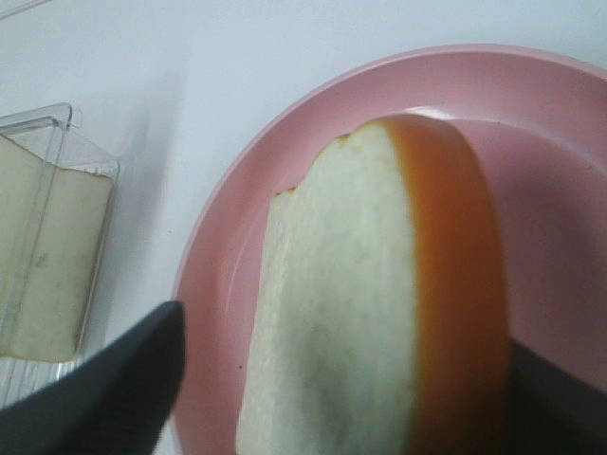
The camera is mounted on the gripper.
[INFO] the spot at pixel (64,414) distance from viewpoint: 68 mm
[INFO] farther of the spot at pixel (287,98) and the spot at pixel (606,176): the spot at pixel (287,98)
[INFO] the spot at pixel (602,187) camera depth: 165 mm
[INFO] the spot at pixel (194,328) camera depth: 206 mm
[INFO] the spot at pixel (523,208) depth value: 177 mm
